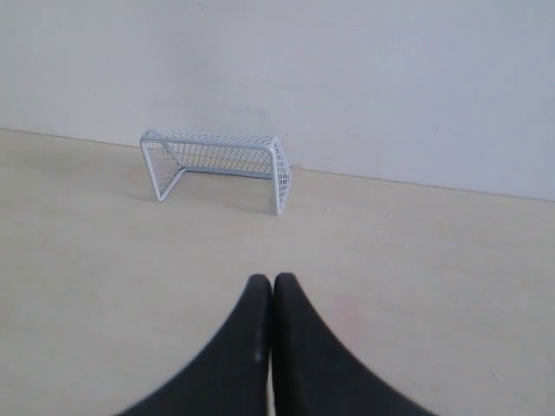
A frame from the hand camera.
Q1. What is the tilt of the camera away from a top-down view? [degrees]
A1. 49

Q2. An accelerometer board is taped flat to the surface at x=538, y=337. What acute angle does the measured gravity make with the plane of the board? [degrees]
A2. 90

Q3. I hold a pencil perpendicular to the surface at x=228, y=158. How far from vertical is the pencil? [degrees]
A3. 84

